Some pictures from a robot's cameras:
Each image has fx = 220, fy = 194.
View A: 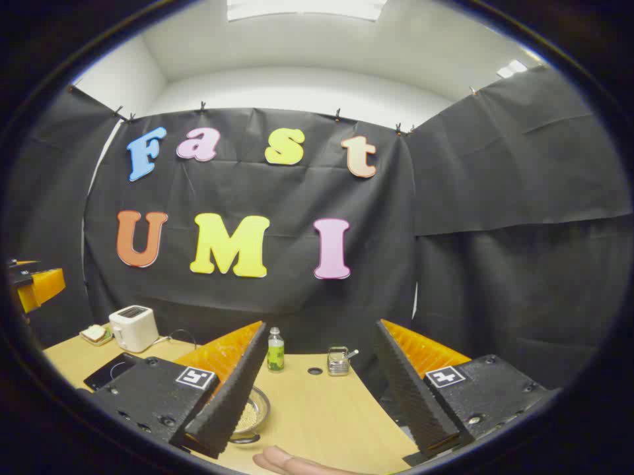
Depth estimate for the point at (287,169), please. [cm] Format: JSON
{"value_cm": 103.9}

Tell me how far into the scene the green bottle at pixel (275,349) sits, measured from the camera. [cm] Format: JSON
{"value_cm": 59.7}

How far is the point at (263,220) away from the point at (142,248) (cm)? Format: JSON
{"value_cm": 64.9}

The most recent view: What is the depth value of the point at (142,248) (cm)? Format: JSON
{"value_cm": 77.0}

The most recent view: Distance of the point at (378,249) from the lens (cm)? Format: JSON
{"value_cm": 101.8}

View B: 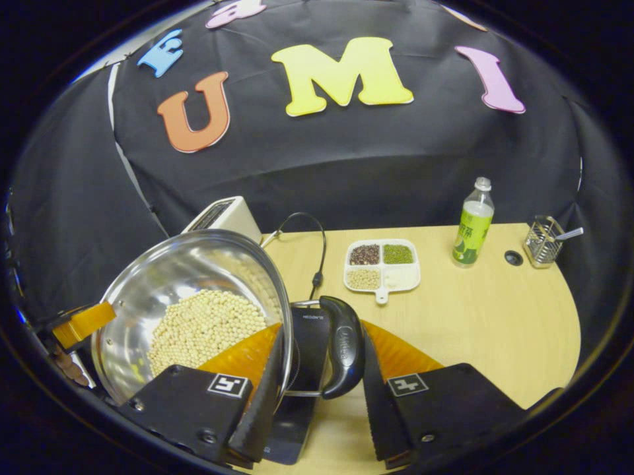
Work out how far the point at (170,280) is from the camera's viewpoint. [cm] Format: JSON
{"value_cm": 22.7}

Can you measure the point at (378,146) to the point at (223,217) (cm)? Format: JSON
{"value_cm": 45.7}

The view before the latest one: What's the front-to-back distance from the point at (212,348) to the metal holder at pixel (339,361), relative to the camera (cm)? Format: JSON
{"value_cm": 50.8}

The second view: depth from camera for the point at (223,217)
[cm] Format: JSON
{"value_cm": 43.9}

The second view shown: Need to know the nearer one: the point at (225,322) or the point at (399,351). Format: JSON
{"value": "point at (399,351)"}

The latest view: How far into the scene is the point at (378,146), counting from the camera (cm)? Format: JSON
{"value_cm": 52.7}

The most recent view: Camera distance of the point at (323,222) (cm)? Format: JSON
{"value_cm": 69.9}

